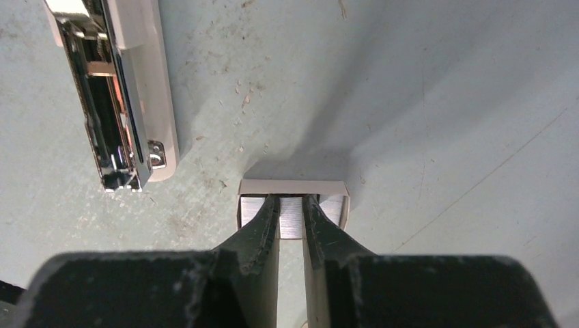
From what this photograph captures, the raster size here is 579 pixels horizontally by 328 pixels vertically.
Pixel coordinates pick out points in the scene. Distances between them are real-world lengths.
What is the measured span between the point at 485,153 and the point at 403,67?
0.225ft

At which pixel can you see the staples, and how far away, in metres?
[291, 224], 0.152 metres

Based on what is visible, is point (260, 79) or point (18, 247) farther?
point (18, 247)

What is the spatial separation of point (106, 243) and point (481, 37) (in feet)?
0.718

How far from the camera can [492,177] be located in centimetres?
16.1

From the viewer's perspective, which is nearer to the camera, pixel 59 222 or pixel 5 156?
pixel 5 156

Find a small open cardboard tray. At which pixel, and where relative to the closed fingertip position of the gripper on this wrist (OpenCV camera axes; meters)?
(293,185), offset (0.002, -0.007, 0.002)

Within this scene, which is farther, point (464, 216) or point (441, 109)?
point (464, 216)

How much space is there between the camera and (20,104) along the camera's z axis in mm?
128

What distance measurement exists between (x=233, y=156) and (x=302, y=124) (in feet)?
0.124

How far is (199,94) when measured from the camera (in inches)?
5.11

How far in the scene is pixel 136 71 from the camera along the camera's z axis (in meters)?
0.110

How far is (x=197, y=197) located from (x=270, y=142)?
0.051 m

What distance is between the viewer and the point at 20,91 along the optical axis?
0.125 metres

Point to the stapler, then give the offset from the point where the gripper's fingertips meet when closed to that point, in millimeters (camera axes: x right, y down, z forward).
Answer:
(129, 89), offset (-57, -44, -46)

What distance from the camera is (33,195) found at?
151mm

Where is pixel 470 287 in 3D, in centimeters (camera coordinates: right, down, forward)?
(1.9, 1.3, 3.2)

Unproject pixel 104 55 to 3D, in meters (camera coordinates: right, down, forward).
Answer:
(-0.063, -0.037, 0.097)

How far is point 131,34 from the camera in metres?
0.097

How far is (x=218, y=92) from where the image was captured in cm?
13.0
